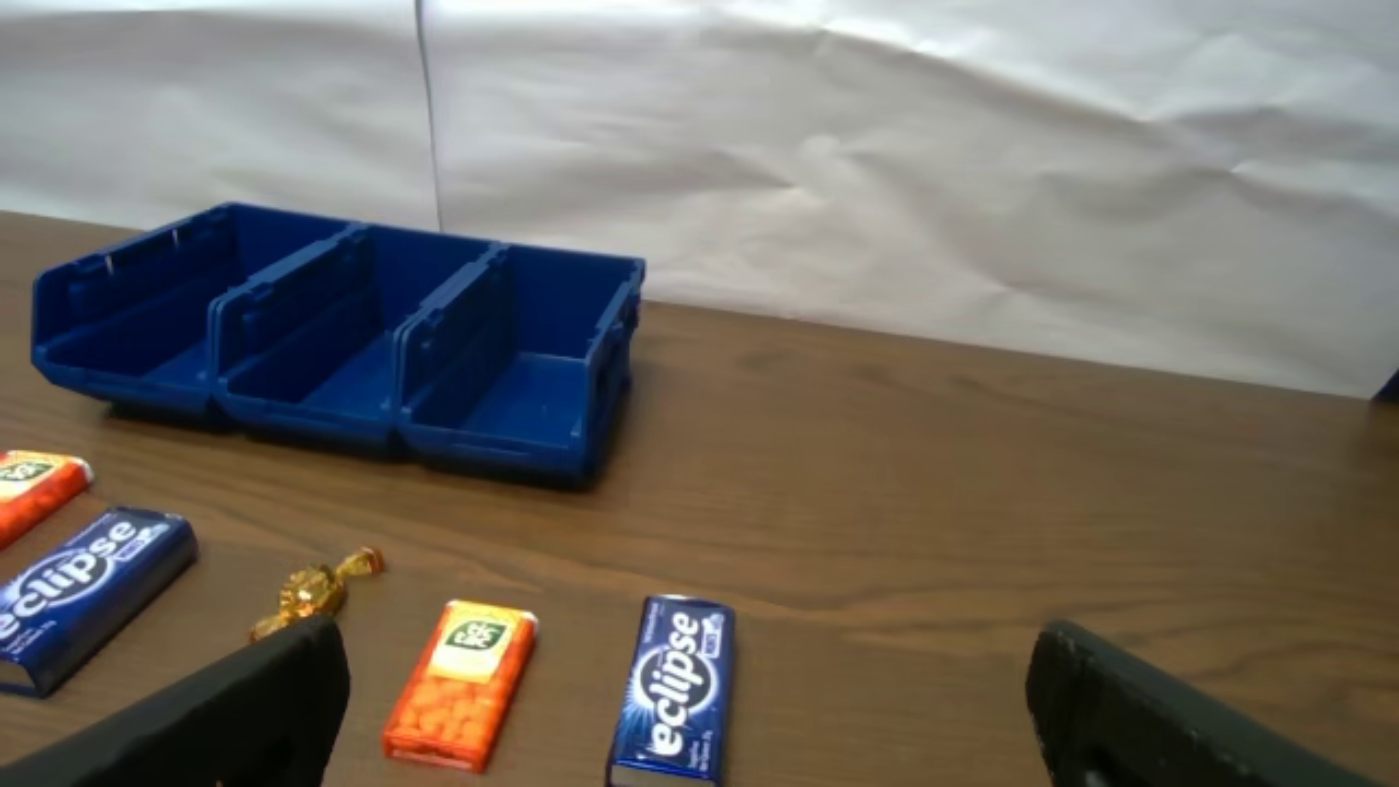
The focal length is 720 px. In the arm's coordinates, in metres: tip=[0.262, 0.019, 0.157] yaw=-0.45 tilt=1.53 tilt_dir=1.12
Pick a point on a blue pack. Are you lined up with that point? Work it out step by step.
Blue pack: at (672, 687)
Where the gripper would land, going straight down: below the picture
Error right in the picture ~ 0.002 m
Error up in the picture ~ 0.099 m
Picture right, in the arm's axes = (cos(yaw), sin(yaw)) = (cos(-0.45), sin(-0.45)) = (0.900, -0.435)
Picture up, in the arm's axes = (-sin(yaw), cos(yaw)) = (0.435, 0.900)
Move = error right * picture right + error up * picture up = 0.002 * (0.900, -0.435) + 0.099 * (0.435, 0.900) = (0.045, 0.088) m
Goal = tip + move = (0.262, 0.019) + (0.045, 0.088) = (0.307, 0.107) m
Distance to move = sqrt(0.045**2 + 0.088**2) = 0.099 m
Lined up (within 0.02 m)? 0.099 >= 0.02, so no
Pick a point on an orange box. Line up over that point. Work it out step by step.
Orange box: at (462, 678)
Where the gripper would land, going straight down: below the picture
Error right in the picture ~ -0.076 m
Error up in the picture ~ 0.104 m
Picture right, in the arm's axes = (cos(yaw), sin(yaw)) = (cos(-0.45), sin(-0.45)) = (0.900, -0.435)
Picture up, in the arm's axes = (-sin(yaw), cos(yaw)) = (0.435, 0.900)
Move = error right * picture right + error up * picture up = -0.076 * (0.900, -0.435) + 0.104 * (0.435, 0.900) = (-0.023, 0.127) m
Goal = tip + move = (0.262, 0.019) + (-0.023, 0.127) = (0.239, 0.146) m
Distance to move = sqrt((-0.023)**2 + 0.127**2) = 0.129 m
Lined up before moving (within 0.02 m)? 0.129 >= 0.02, so no
